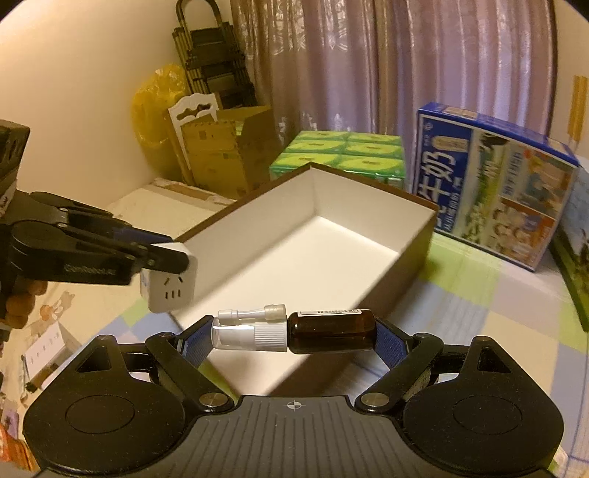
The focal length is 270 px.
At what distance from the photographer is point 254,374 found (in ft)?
1.047

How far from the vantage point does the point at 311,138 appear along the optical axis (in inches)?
25.24

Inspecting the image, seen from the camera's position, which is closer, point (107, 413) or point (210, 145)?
point (107, 413)

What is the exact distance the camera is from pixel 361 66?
3.929 feet

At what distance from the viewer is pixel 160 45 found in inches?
45.46

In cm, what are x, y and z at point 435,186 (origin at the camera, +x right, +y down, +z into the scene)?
(24.5, -11.8, 42.7)

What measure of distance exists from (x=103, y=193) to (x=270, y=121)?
105.3cm

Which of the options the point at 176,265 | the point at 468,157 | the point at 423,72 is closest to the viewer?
the point at 176,265

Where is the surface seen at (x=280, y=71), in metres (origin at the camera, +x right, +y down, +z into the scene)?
(-0.090, -1.167, 1.485)

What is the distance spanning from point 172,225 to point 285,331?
114.0cm

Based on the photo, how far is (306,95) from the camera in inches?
59.26

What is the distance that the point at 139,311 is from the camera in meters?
0.412

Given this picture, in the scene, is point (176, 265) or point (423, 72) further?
point (423, 72)

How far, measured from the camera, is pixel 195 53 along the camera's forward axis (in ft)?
4.303

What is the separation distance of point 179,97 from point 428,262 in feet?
4.738

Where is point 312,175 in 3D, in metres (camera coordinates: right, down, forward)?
(0.033, -0.146, 0.499)

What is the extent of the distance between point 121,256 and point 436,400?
0.557 ft

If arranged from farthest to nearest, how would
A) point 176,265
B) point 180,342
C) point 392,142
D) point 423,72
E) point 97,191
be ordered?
point 97,191
point 423,72
point 392,142
point 176,265
point 180,342

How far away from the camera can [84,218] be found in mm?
174

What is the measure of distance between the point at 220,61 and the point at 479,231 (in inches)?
72.52

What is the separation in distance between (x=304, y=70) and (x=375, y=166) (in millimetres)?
1296

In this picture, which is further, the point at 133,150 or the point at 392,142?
the point at 133,150

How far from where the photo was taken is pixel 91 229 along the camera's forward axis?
18.2 cm
